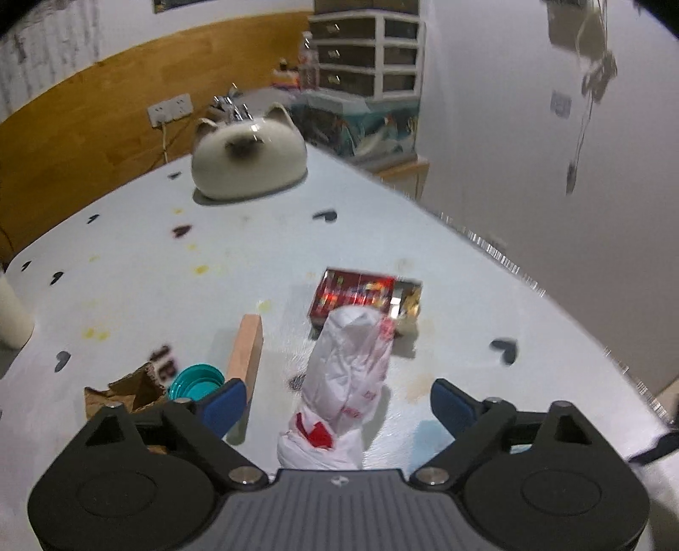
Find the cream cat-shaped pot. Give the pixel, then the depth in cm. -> (248, 159), 37 centimetres
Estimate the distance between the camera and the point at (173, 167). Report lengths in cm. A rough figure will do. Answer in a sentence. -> It's 53 centimetres away.
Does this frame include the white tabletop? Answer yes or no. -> Yes
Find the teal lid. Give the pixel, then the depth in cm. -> (195, 382), 23 centimetres
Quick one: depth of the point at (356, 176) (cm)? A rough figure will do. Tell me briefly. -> Somewhere near 44 centimetres.
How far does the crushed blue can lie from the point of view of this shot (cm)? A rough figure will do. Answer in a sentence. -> I'd need a view that shows the crushed blue can, and this one doesn't.
